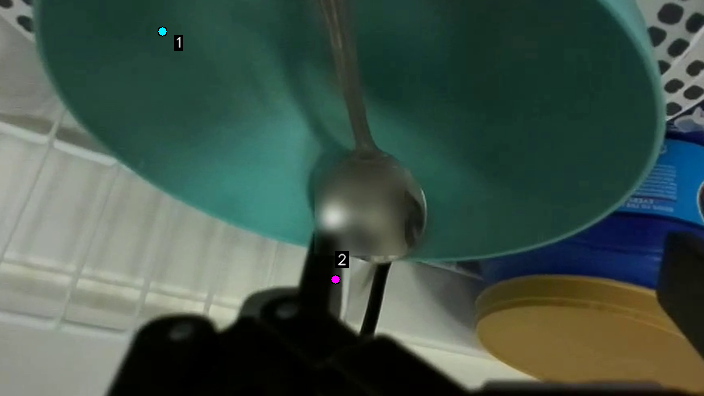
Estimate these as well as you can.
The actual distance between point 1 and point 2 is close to 103 mm.
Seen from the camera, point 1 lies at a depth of 189 mm.
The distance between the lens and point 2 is 139 mm.
